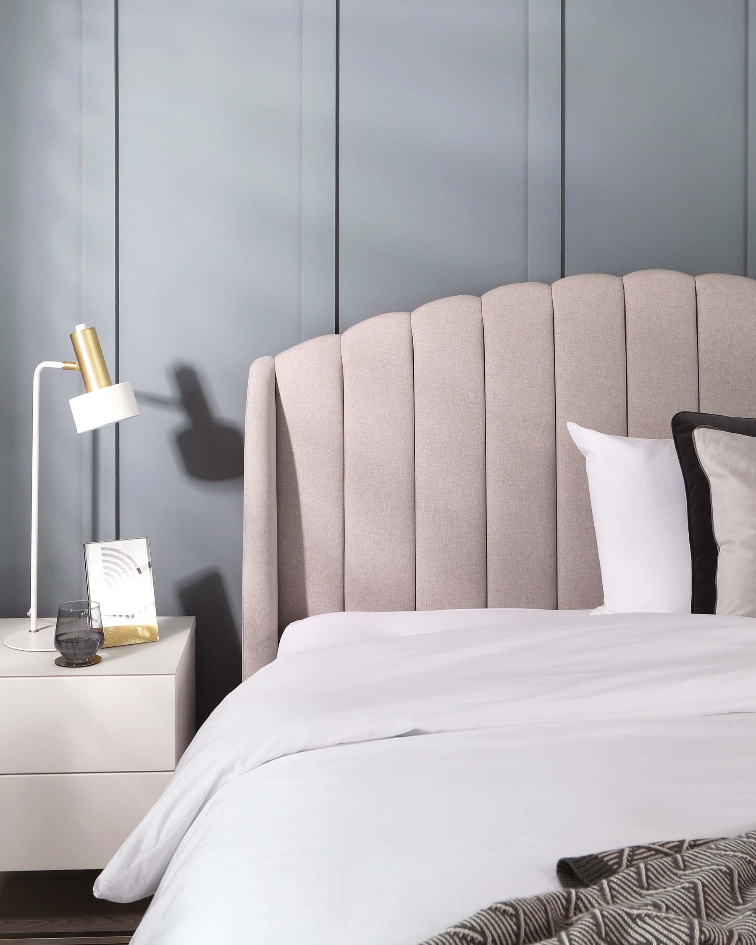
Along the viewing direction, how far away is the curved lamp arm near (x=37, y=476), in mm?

About 1728 millimeters.

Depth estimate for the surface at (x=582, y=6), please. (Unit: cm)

Roughly 192.1 centimeters.

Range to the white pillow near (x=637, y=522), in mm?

The depth is 1603 millimeters.

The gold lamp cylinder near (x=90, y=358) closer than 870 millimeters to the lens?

Nope

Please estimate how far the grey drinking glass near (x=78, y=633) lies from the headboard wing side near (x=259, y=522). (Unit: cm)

34.5 centimeters

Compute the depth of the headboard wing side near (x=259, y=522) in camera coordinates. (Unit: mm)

Its depth is about 1727 millimeters.

